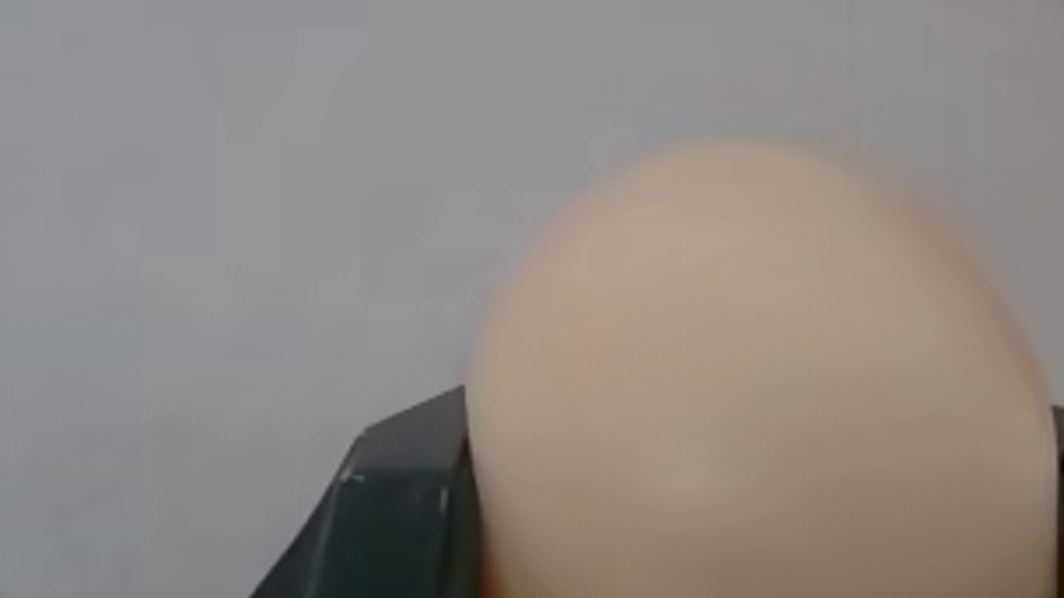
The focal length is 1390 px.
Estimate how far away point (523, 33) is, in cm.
14.4
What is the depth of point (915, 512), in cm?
7.3
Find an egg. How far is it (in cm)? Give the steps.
Position in the image: (754, 400)
Edge pixels: (483, 543), (1056, 503)
Span in the image = √((1056 − 483)² + (543 − 503)²) = 574 px
True span ≈ 3.2 cm
Depth = focal length × true span / span in the image = 1390 × 3.2 / 574 = 7.7 cm
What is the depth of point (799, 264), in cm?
8.0
